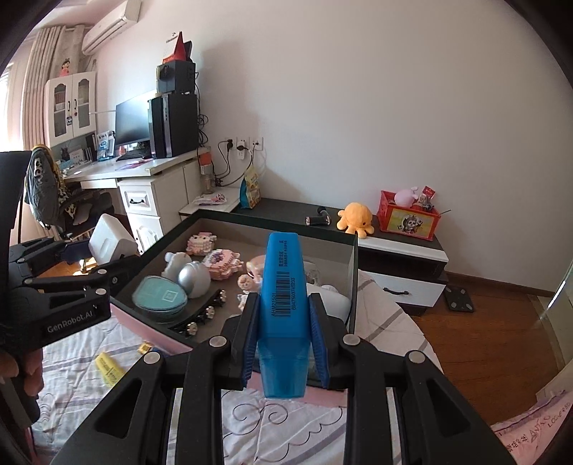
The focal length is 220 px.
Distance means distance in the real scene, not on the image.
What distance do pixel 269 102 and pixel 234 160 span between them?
430 mm

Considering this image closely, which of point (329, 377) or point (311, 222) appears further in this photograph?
point (311, 222)

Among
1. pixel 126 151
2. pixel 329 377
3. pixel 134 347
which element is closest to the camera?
pixel 329 377

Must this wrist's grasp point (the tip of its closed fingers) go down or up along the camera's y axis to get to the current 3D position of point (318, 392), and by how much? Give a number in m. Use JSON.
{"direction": "down", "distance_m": 0.084}

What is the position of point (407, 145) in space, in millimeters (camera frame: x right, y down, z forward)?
(706, -566, 1015)

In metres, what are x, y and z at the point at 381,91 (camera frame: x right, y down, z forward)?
(0.539, -0.839, 0.895)

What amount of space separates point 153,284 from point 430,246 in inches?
48.02

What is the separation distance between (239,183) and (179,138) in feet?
1.591

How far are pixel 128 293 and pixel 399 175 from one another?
1.335m

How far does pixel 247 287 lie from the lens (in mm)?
208

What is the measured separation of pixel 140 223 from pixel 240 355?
1.280m

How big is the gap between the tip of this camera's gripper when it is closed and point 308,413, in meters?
0.129

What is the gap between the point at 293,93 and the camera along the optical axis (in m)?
1.025

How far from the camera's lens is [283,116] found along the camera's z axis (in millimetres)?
1112

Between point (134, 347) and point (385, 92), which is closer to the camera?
point (134, 347)

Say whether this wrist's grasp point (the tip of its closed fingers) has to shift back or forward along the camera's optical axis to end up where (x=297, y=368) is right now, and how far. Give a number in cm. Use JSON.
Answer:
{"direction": "back", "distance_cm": 3.8}

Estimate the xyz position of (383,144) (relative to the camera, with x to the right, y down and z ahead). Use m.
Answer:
(0.564, -0.564, 1.056)

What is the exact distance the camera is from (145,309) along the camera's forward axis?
21.5cm

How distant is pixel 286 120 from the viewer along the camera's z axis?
112.0cm

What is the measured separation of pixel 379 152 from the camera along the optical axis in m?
1.087

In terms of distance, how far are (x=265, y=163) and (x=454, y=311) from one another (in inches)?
62.21

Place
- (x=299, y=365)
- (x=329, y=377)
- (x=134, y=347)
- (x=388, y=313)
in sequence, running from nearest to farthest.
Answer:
(x=329, y=377)
(x=299, y=365)
(x=134, y=347)
(x=388, y=313)

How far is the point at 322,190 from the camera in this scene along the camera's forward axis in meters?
1.292

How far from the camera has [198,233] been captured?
1.252ft

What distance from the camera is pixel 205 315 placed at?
0.804ft

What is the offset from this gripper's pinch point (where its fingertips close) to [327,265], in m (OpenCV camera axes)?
(0.071, -0.004, 0.216)

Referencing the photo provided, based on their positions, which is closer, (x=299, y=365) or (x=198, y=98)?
(x=299, y=365)
